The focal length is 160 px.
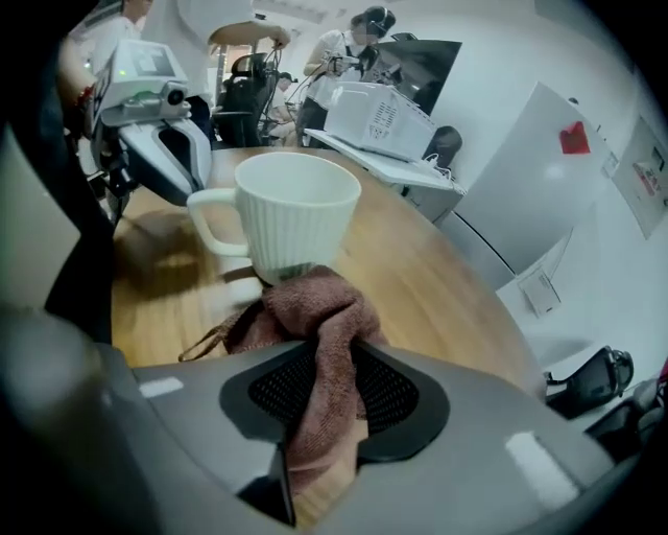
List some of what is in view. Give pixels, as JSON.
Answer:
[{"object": "brown cloth", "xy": [319, 307]}]

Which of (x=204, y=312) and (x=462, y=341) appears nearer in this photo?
(x=204, y=312)

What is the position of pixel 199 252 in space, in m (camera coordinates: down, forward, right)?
(-0.014, 0.142, -0.150)

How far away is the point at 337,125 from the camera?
1.814 feet

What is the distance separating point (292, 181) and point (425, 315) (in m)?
0.218

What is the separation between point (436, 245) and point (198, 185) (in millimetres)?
386

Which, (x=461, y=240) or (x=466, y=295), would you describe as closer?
(x=466, y=295)

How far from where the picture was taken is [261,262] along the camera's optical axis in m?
0.125

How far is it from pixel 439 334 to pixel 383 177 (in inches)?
17.37

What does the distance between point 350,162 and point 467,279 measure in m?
0.479

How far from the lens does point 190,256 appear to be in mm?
135

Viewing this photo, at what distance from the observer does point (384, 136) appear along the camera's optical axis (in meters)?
0.516

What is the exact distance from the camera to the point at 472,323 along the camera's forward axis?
0.632 ft

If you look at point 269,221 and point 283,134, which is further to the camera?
point 283,134

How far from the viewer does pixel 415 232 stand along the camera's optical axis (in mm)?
300

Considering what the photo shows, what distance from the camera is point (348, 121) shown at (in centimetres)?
50.5

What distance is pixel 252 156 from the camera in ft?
1.096

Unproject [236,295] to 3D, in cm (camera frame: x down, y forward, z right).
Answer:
(2.8, 13.0, -9.1)
